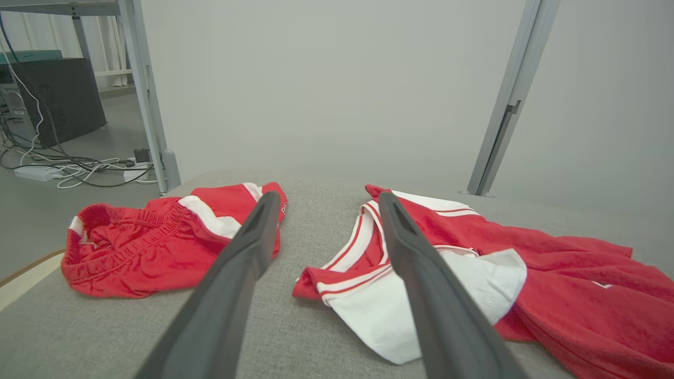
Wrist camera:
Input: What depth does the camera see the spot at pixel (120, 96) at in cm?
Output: 265.2
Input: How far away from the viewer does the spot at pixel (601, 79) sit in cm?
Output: 57.2
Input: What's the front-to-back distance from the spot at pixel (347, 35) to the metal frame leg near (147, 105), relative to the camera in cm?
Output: 24.6
